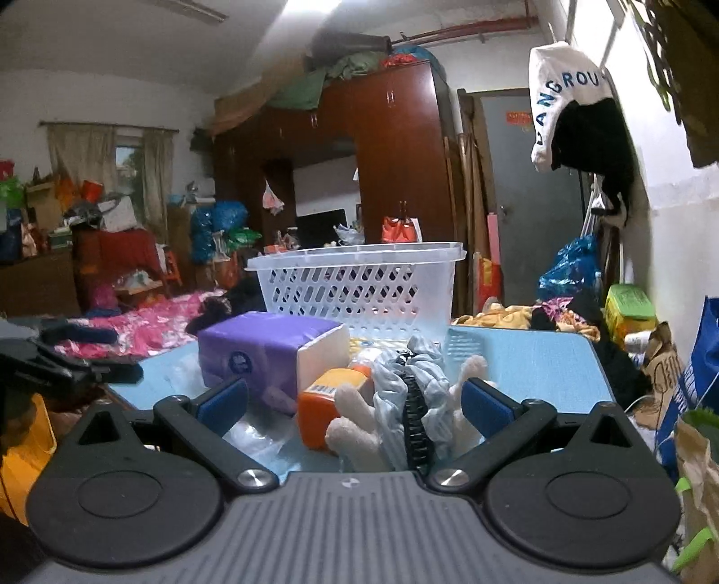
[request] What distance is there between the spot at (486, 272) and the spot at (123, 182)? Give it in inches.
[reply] 152.0 inches
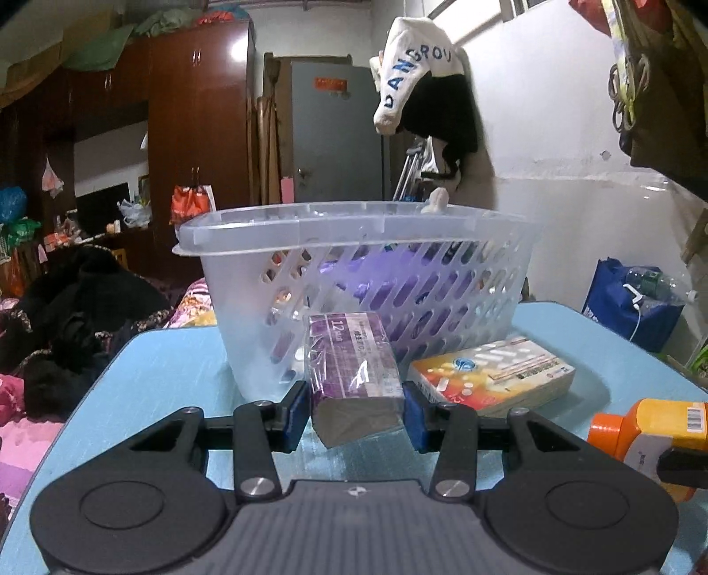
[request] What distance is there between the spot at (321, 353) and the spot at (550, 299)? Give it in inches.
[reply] 42.2 inches
